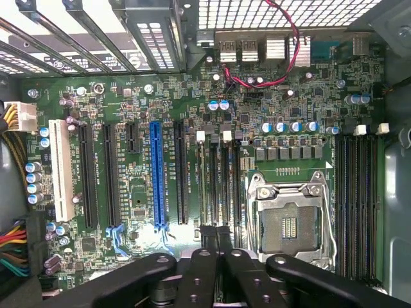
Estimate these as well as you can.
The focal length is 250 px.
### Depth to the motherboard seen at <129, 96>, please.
~21.9 cm

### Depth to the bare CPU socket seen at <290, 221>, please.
~23.1 cm

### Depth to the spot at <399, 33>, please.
~16.5 cm

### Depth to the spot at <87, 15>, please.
~12.0 cm

